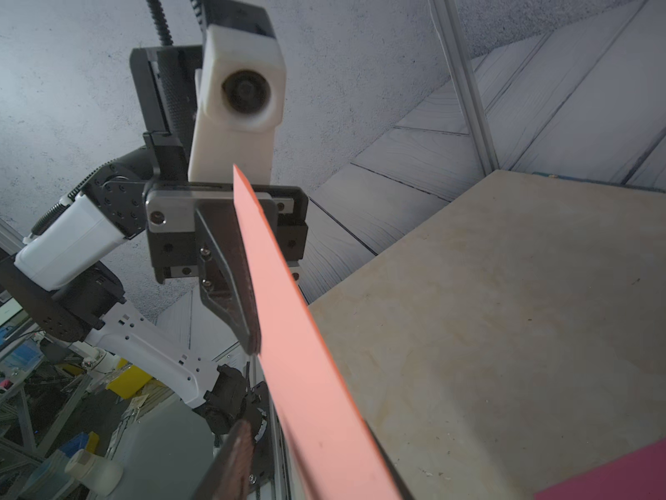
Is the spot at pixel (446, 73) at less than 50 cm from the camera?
no
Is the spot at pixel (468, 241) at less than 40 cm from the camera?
no
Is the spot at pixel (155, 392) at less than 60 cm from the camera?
no
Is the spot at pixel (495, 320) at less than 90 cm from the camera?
yes
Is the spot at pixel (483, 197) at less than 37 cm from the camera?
no
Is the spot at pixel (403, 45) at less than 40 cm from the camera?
no
